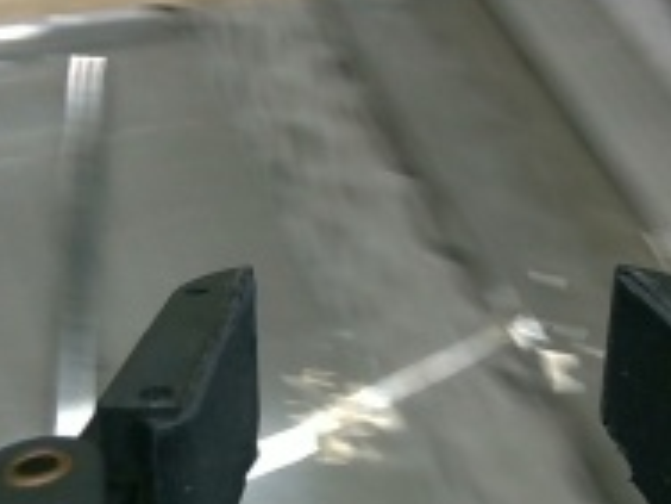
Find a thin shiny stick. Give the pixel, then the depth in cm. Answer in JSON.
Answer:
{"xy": [80, 248], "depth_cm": 22.8}

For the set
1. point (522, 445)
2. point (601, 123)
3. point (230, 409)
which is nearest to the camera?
point (230, 409)

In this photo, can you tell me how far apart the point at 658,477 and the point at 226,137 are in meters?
0.201

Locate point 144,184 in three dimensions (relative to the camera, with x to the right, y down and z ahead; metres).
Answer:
(-0.059, -0.021, 0.245)

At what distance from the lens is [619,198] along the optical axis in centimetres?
19.1

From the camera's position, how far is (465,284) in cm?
16.9

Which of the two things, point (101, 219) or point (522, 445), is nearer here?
point (522, 445)

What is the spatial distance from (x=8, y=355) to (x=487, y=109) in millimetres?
150

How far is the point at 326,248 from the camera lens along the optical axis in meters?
0.230

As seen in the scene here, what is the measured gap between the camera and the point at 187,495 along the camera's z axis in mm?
70

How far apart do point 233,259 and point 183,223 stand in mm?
19

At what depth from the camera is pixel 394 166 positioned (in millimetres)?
183

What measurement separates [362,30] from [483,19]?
0.070 m

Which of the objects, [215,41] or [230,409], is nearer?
[230,409]

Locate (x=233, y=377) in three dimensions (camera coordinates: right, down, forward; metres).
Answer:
(-0.011, 0.014, 0.086)

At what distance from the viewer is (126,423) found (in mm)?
70

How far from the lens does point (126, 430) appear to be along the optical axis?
0.229ft

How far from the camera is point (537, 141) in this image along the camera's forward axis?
0.699 feet
